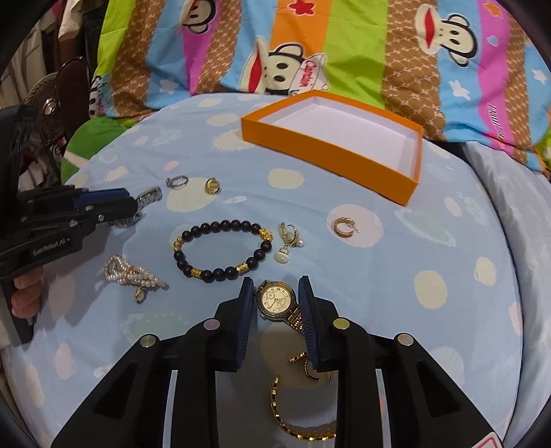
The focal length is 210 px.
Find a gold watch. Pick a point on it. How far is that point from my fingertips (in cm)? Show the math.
Where the fingertips would meet: at (278, 290), depth ≈ 12.9 cm
Gold watch: at (276, 299), depth ≈ 12.0 cm
Ahead = object depth - fingertip depth = 12.0 - 12.9 = -0.9 cm
Right of the fingertips ≈ -0.1 cm
Down from the fingertips ≈ 0.3 cm
Straight-line distance = sqrt(ahead^2 + right^2 + down^2) = sqrt((-0.9)^2 + (-0.1)^2 + 0.3^2) = 1.0 cm
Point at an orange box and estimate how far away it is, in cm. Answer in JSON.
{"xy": [360, 142], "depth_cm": 25.8}
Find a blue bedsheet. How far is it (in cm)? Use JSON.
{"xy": [427, 268], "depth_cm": 14.0}
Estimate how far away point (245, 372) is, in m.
0.10
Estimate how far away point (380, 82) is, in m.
0.35
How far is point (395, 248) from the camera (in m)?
0.15
